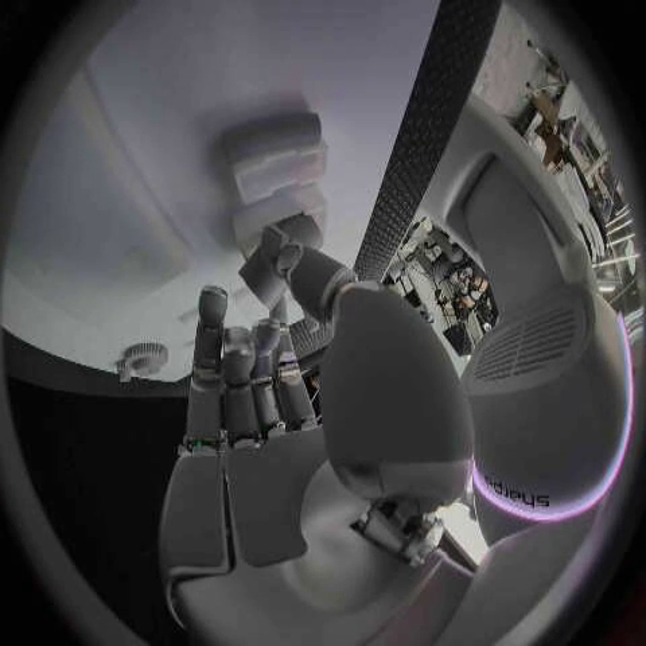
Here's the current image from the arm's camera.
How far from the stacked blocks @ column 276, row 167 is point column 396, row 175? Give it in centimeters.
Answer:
12 cm
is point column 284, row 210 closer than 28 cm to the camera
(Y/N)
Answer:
Y
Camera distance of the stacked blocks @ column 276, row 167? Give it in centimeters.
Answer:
9 cm
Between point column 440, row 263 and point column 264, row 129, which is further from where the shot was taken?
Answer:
Point column 440, row 263
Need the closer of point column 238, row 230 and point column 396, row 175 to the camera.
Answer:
Point column 238, row 230
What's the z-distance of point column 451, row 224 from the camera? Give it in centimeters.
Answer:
25 cm
